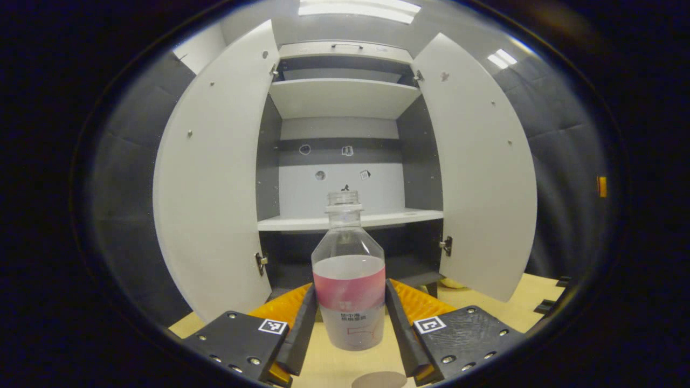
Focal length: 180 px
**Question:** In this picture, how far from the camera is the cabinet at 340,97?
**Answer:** 20.3 inches.

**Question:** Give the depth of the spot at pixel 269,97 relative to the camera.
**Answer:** 17.3 inches.

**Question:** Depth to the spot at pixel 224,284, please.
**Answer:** 7.5 inches.

